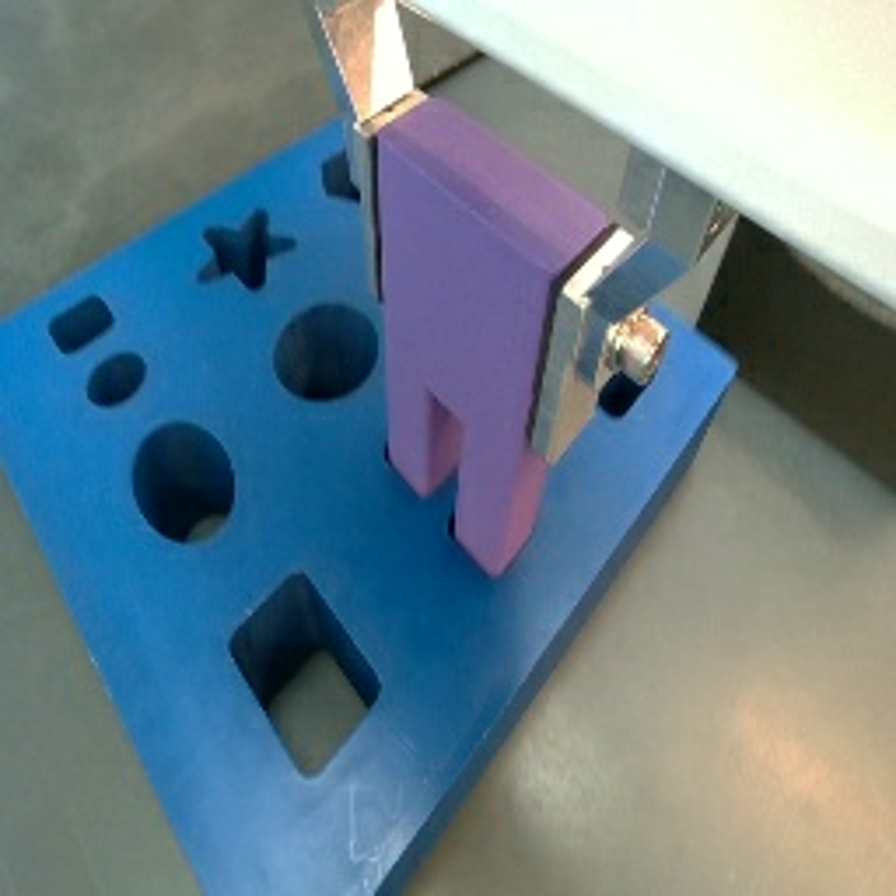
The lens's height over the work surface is 0.209 m.
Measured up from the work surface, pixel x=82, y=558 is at 0.049 m.
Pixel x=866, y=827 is 0.000 m above the work surface.
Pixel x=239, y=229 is 0.048 m above the work surface.
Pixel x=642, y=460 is 0.049 m above the work surface.
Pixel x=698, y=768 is 0.000 m above the work surface.
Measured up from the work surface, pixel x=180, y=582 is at 0.049 m.
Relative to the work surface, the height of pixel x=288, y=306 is 0.049 m.
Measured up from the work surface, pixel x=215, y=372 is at 0.049 m.
